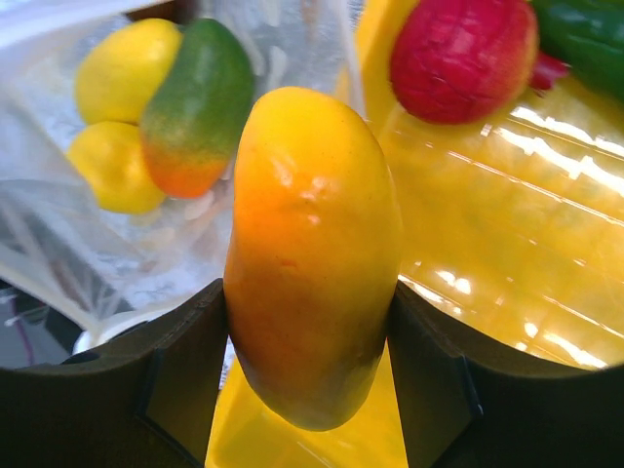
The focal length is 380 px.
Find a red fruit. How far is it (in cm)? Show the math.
Position in the image: (464, 54)
Edges: (391, 61), (533, 61)
Span in the image = 533 - 391 = 142 px
True span ≈ 6.2 cm
Distance = focal length × true span / span in the image = 380 × 6.2 / 142 = 16.6 cm
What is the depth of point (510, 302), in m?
0.23
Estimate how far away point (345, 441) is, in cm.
29.1
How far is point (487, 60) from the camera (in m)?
0.16
